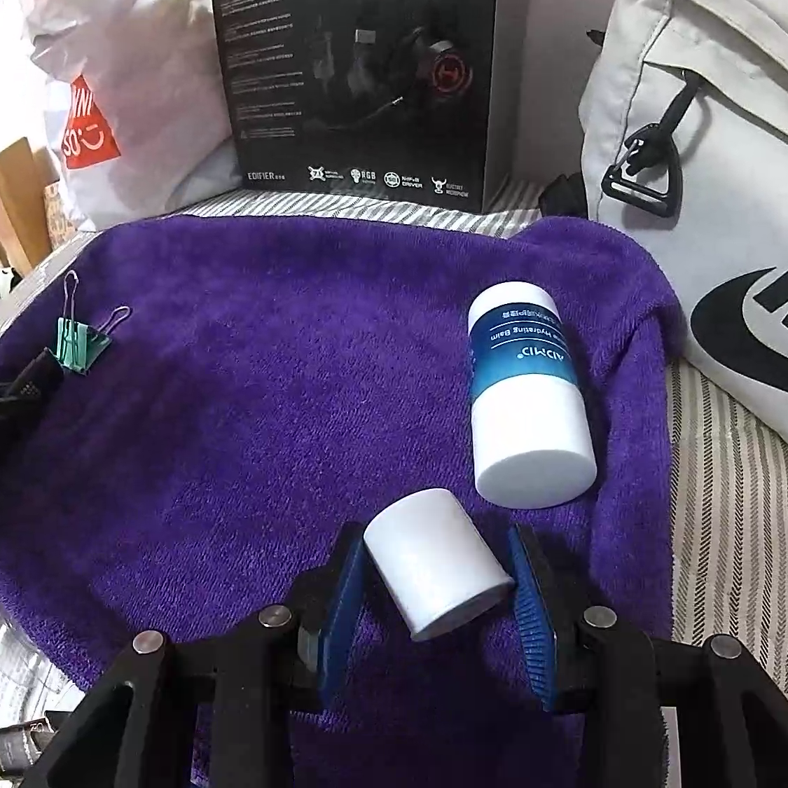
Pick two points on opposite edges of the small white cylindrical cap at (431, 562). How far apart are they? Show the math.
Physical size ≈ 2.6 cm
Edges: (386, 585), (481, 537)
Apparent size = √((481 - 386)² + (585 - 537)²) = 106 px
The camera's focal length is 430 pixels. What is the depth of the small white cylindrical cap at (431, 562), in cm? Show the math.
Distance from the camera = focal length · physical size / apparent size = 430 · 2.6 / 106 = 10.5 cm
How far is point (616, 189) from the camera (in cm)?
14.6
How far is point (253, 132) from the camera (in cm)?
25.4
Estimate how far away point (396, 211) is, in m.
0.267
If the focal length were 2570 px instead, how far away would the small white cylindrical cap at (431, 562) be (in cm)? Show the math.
Distance from the camera = focal length · physical size / apparent size = 2570 · 2.6 / 106 = 63.0 cm
